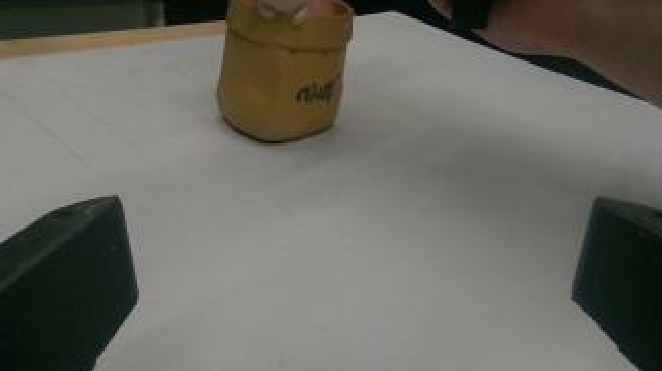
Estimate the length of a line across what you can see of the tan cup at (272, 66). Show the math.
Real size ≈ 7.6 cm
Opposite edges: (222, 60), (342, 75)
Size in the image = √((342 − 222)² + (75 − 60)²) = 121 px
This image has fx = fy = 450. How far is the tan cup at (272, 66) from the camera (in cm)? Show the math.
Depth = focal length × real size ÷ size in the image = 450 × 7.6 ÷ 121 = 28.3 cm
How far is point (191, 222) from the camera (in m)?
0.21
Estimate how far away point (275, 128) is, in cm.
27.8
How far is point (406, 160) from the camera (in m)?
0.30
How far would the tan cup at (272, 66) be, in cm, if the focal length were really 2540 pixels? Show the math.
Depth = focal length × real size ÷ size in the image = 2540 × 7.6 ÷ 121 = 159.5 cm
